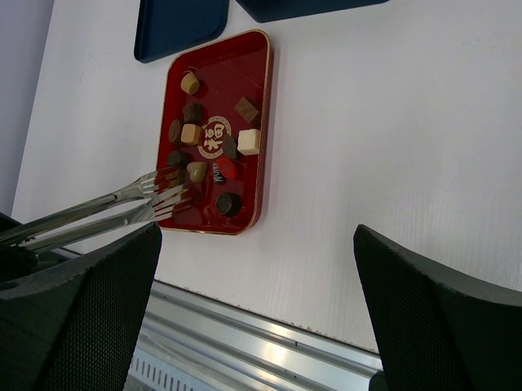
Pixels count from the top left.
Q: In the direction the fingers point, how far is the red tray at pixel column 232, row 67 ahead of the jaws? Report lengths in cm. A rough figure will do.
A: roughly 30 centimeters
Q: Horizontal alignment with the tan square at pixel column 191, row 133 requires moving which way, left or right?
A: left
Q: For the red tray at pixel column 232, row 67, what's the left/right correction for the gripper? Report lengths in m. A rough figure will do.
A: left 0.04 meters
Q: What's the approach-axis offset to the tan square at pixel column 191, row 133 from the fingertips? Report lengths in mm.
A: roughly 240 millimeters
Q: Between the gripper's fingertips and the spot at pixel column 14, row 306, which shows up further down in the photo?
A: the spot at pixel column 14, row 306
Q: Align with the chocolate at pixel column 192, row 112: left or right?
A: left
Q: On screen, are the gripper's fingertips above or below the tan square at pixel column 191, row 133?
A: below
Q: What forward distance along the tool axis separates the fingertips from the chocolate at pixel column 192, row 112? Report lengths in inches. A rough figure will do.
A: roughly 10 inches
